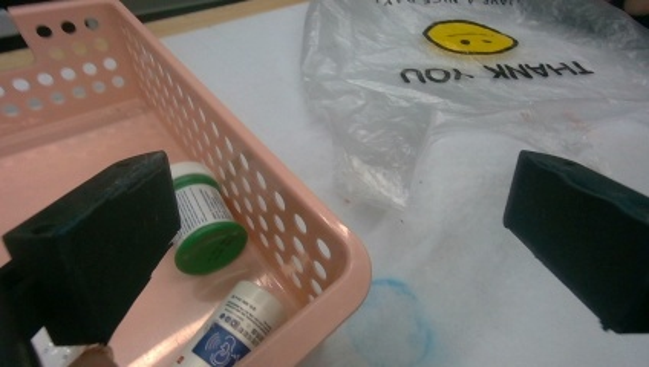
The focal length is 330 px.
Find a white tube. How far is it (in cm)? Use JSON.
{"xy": [238, 321], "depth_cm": 14.2}
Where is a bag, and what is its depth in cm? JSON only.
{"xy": [461, 84], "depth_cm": 34.4}
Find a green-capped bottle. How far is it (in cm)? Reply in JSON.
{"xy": [204, 225], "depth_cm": 16.7}
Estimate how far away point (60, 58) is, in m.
0.244
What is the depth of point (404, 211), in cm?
22.8
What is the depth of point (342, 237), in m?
0.116
